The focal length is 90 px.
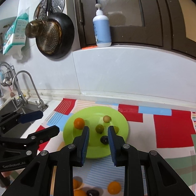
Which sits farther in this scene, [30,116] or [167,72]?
[167,72]

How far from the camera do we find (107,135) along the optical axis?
0.28m

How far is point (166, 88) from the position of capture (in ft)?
0.97

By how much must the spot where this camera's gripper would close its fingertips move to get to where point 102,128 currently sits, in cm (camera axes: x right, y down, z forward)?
(1.3, 5.0, 15.4)

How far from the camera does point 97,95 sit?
0.41 m

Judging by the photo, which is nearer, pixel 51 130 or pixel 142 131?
pixel 51 130

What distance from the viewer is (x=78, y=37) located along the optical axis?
1.155 feet

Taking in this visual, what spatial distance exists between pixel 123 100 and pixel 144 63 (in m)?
0.17

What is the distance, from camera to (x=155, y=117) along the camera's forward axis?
310 mm

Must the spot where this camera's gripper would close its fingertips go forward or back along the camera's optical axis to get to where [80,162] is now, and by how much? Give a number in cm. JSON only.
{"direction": "back", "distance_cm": 6.6}

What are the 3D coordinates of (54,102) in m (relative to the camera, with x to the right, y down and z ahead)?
(-0.248, 0.026, 0.487)

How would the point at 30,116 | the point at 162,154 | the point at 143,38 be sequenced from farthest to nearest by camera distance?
the point at 143,38 > the point at 162,154 > the point at 30,116

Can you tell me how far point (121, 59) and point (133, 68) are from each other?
5.4 centimetres

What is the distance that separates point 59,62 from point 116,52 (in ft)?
0.85

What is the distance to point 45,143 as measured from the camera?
10.43 inches

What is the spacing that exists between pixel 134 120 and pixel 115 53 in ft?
0.83

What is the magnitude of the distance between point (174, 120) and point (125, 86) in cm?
25.5

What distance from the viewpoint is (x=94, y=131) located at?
0.30m

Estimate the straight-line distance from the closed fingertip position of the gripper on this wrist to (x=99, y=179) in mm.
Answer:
161

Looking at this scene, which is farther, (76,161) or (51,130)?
(51,130)

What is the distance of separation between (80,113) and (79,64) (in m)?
0.20

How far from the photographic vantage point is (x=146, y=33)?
263mm

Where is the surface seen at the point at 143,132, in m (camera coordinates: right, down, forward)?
(0.155, 0.114, 0.269)

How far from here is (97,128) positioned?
0.923ft

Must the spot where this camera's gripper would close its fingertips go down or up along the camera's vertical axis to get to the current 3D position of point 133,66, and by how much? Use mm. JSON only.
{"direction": "up", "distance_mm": 157}

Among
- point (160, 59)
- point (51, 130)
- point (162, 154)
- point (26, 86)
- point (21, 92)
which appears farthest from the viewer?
point (26, 86)

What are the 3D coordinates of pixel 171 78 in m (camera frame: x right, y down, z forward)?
(0.280, -0.079, 0.266)
